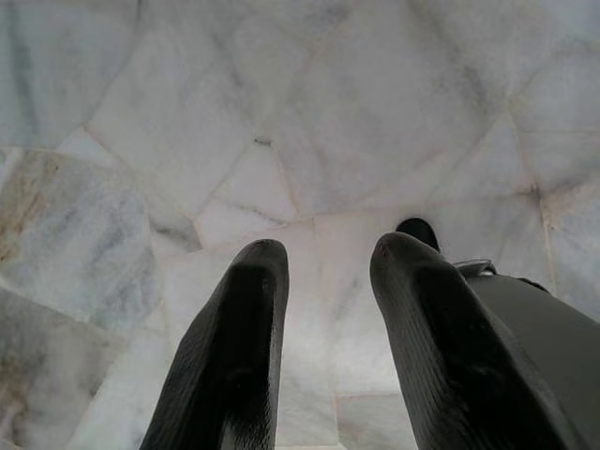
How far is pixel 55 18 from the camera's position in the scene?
33.58 inches

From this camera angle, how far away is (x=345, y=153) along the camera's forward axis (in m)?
0.676

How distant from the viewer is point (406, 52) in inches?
25.64

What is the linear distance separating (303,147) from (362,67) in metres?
0.176

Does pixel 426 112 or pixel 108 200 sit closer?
pixel 426 112

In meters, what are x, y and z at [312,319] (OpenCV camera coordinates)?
(0.018, 0.175, 0.697)

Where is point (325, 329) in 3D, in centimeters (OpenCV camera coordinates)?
(4.2, 19.3, 69.3)

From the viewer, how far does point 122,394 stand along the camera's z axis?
2.643 ft

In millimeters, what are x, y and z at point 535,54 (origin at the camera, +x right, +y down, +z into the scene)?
(381, -278, 612)

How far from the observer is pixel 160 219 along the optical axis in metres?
0.764

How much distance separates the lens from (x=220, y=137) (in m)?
0.730

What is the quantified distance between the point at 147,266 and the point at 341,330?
41.4 centimetres

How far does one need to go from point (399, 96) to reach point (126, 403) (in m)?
0.834

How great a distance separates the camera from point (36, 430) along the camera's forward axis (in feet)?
2.849

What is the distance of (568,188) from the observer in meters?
0.608

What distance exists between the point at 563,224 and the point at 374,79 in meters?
0.398

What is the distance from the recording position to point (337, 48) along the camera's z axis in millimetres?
676

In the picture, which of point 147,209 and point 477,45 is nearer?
point 477,45

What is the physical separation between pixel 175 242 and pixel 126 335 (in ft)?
0.769

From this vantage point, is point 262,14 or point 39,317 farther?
point 39,317

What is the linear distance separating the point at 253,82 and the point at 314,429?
0.667 m
